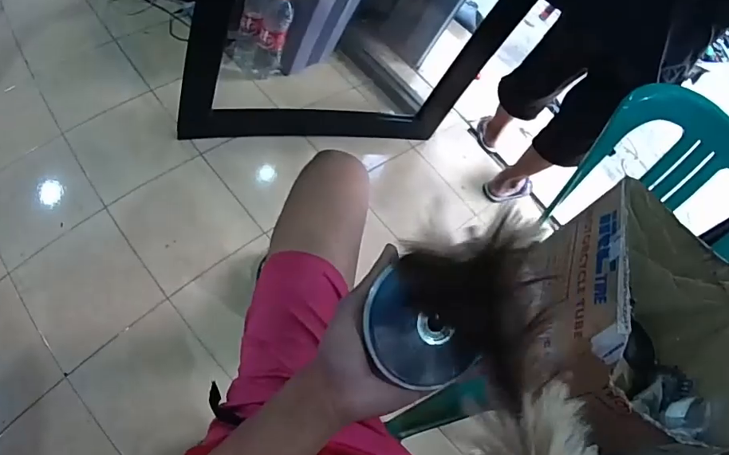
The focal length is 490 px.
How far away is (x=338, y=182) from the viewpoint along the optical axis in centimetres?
67.2

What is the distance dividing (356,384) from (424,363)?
71 mm

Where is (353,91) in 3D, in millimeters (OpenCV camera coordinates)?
(-50, -486, 1704)

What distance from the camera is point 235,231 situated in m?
1.25

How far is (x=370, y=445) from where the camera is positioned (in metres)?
0.45

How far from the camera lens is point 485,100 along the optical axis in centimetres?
205.2

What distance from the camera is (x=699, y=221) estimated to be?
2.85 m

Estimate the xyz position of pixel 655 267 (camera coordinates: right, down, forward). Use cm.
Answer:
(54.6, 6.0, 81.0)

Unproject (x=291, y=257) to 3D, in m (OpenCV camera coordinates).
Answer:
(-0.089, 0.035, 0.593)

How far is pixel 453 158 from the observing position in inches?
68.22

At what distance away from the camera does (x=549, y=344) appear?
0.65 m

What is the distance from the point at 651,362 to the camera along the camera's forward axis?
854 mm

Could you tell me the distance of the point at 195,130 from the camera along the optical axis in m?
1.30
